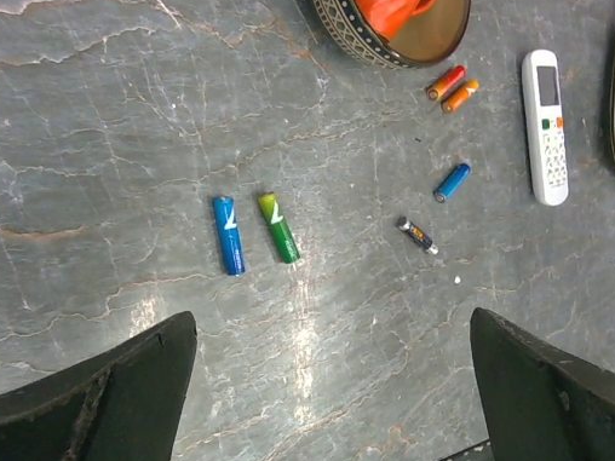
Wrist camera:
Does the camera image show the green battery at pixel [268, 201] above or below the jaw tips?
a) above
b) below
a)
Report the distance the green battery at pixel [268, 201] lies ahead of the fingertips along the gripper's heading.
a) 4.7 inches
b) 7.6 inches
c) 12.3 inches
a)
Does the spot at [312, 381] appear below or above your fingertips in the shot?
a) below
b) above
a)
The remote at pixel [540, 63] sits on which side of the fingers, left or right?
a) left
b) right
b)
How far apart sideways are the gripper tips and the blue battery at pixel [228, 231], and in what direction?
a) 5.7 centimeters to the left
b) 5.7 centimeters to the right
a)
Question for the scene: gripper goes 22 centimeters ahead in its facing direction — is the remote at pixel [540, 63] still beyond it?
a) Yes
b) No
a)
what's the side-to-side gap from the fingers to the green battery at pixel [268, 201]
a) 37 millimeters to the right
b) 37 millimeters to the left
b)
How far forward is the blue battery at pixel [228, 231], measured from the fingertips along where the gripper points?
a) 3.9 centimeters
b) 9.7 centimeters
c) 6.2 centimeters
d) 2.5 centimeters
b)
